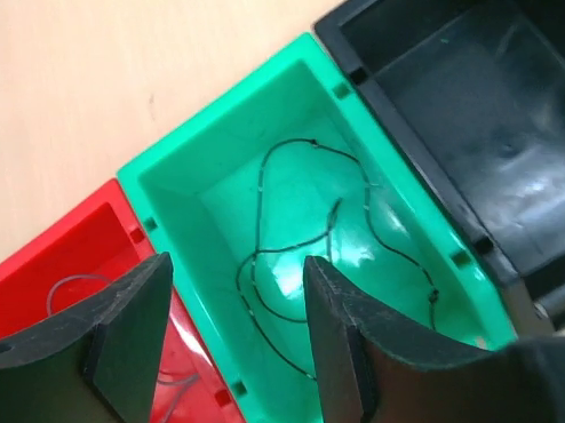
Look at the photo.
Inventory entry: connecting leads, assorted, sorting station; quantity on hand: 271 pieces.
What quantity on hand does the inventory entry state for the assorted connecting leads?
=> 271 pieces
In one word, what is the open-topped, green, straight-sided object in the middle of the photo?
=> Bin
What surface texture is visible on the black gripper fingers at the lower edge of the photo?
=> Raised parallel ridges
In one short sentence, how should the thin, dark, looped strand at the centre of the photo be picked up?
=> It should be grasped gently and lifted slowly so that its loops do not snag or tangle.
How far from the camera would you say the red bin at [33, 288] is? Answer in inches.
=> 10.3 in
